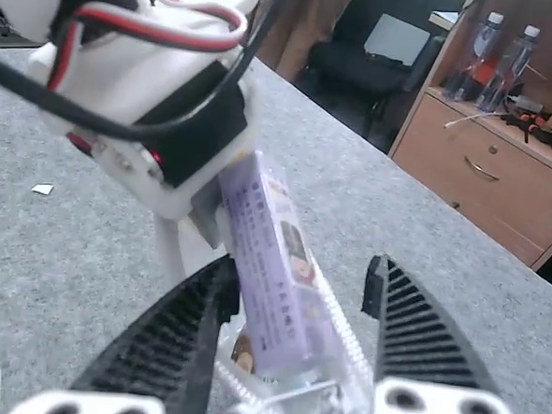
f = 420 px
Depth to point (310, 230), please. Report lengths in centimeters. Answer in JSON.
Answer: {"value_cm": 41.2}
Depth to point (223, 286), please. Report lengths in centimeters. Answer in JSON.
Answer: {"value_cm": 11.9}
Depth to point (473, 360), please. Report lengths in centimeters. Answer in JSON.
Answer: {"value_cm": 8.9}
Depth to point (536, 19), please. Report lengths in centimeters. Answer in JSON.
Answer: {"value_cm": 111.2}
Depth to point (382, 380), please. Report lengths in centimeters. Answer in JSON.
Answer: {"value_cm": 8.4}
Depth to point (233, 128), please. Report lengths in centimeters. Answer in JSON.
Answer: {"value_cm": 13.1}
